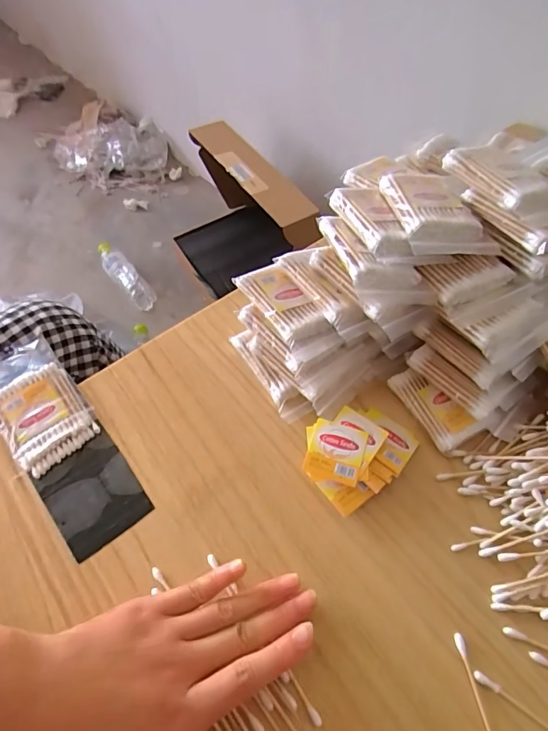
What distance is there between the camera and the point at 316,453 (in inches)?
12.72

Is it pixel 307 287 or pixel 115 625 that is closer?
pixel 115 625

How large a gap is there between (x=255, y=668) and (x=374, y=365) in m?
0.226

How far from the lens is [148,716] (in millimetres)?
224

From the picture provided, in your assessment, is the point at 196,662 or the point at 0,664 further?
the point at 196,662

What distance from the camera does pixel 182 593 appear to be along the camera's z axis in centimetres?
27.1

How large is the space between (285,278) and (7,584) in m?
0.293

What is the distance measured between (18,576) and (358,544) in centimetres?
23.2

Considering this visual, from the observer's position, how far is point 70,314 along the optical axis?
456 mm

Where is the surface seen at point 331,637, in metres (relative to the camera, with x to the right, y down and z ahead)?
(0.037, 0.172, 0.281)

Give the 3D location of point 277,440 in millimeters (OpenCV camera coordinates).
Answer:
(3, 59, 352)

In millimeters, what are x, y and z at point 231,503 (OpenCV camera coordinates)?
(-31, 101, 325)

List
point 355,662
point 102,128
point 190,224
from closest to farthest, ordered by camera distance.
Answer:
1. point 355,662
2. point 190,224
3. point 102,128

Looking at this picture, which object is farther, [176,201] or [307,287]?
[176,201]

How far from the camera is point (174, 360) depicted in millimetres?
392

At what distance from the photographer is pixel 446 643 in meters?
0.279

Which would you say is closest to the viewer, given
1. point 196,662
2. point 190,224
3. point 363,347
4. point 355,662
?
point 196,662

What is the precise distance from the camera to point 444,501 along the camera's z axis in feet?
1.070

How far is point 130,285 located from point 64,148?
2.115 ft

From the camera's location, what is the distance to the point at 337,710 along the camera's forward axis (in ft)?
0.853

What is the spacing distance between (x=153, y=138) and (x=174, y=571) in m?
1.307

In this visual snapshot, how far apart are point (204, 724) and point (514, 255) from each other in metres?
0.348

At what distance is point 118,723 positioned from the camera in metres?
0.219
